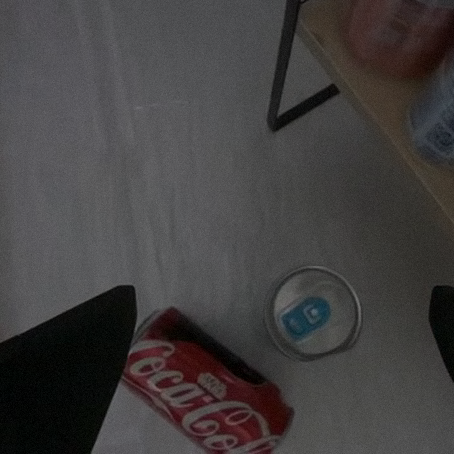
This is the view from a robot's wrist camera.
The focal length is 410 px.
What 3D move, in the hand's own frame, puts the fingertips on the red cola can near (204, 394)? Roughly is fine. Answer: left by 1 inch, down by 5 inches and forward by 5 inches
